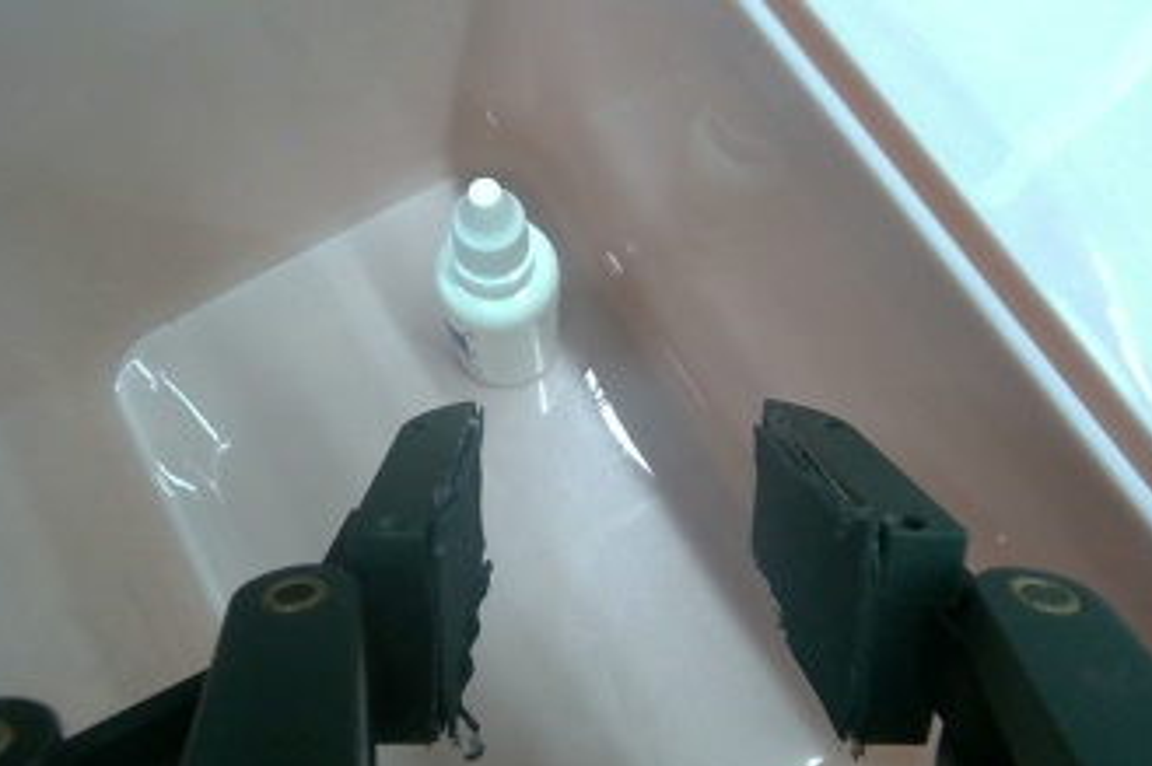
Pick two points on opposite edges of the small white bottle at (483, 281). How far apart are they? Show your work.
Physical span ≈ 2.8 cm
Edges: (439, 281), (558, 281)
Span in pixels = 558 - 439 = 119 px
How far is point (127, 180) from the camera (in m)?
0.176
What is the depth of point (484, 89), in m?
0.212
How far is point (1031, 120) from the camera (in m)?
0.255
